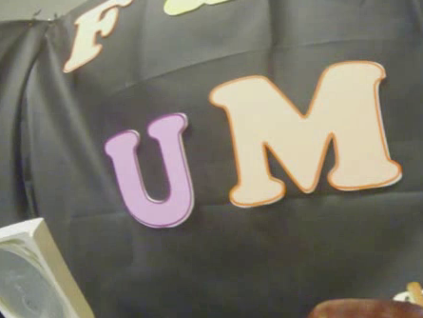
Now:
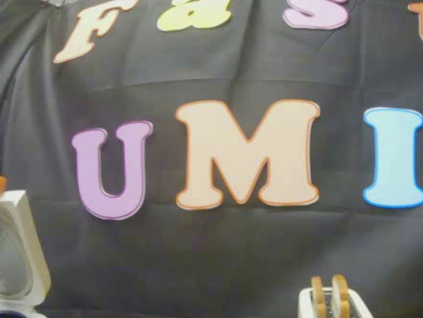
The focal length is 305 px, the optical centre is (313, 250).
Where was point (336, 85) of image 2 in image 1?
[397, 40]
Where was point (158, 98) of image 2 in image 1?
[186, 85]
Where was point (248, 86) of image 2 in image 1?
[290, 54]
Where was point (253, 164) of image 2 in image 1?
[315, 143]
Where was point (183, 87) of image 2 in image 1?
[213, 67]
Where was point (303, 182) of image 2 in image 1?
[381, 158]
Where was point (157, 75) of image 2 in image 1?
[179, 61]
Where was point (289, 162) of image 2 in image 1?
[359, 136]
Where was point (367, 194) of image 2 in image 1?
out of view
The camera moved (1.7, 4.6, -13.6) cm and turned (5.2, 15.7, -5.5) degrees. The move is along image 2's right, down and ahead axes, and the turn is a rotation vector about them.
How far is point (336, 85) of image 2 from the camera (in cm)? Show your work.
Match in image 1: (397, 40)
Lens distortion: too large to triangulate
Depth ≈ 72.4 cm
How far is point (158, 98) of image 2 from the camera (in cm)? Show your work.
Match in image 1: (186, 85)
Lens distortion: too large to triangulate
Depth ≈ 65.1 cm
